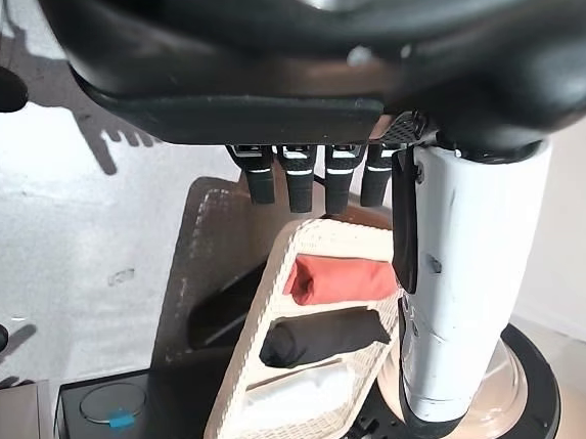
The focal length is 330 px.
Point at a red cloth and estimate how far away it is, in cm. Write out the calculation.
Position in the image: (319, 279)
Edges: (340, 258), (340, 301)
Apparent size = 301 - 258 = 43 px
Real size ≈ 5.9 cm
Depth = focal length × real size / apparent size = 330 × 5.9 / 43 = 45.3 cm
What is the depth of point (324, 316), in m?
0.477
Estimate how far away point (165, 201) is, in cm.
60.7
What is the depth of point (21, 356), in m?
0.551
